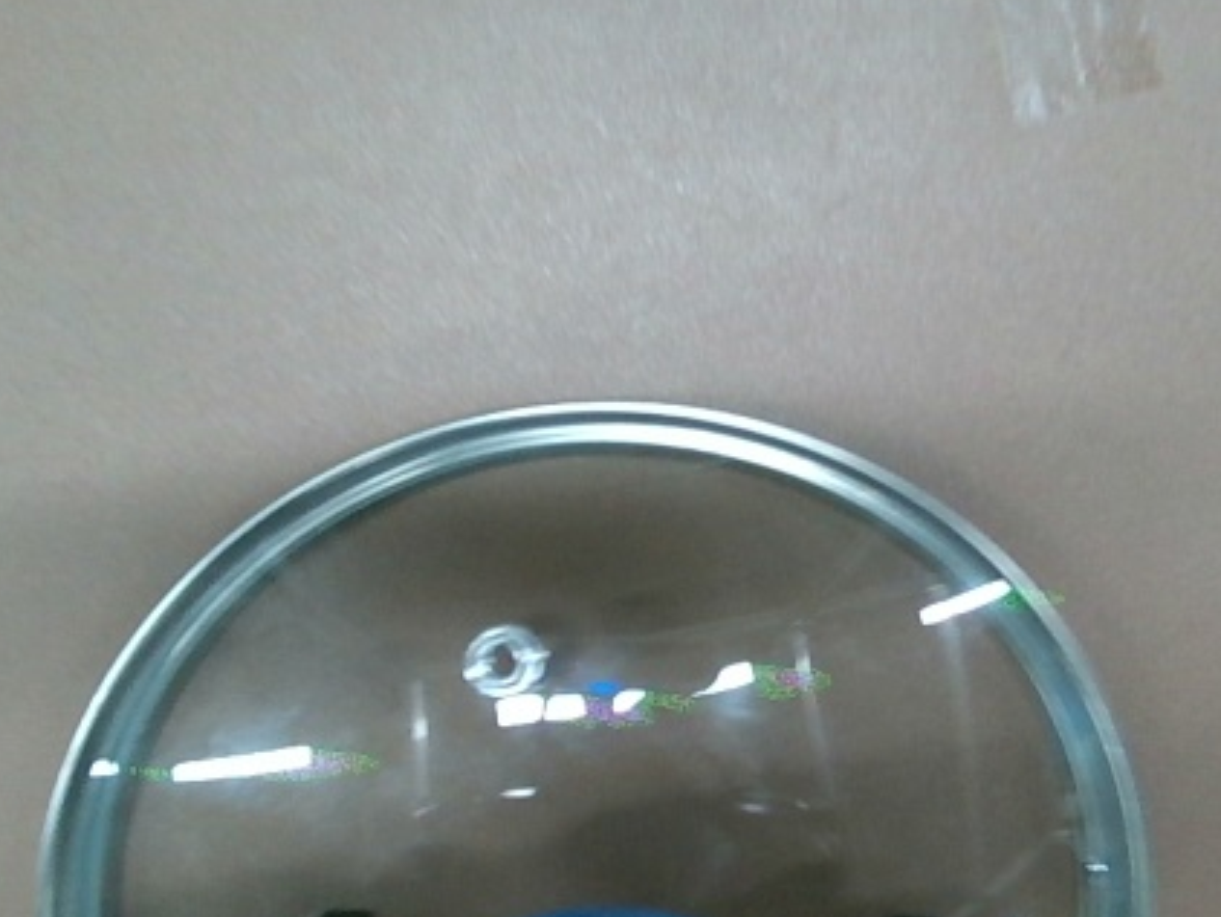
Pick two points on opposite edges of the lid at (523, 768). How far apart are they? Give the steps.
True span ≈ 16.7 cm
Endpoints: (87, 714), (1144, 845)
Span in pixels = √((1144 − 87)² + (845 − 714)²) = 1065 px
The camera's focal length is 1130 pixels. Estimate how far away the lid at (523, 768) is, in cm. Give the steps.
Distance = focal length × true span ÷ span in pixels = 1130 × 16.7 ÷ 1065 = 17.7 cm
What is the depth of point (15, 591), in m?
0.17
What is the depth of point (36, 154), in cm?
16.0
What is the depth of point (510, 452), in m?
0.17
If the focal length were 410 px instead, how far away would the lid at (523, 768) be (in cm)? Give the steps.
Distance = focal length × true span ÷ span in pixels = 410 × 16.7 ÷ 1065 = 6.4 cm
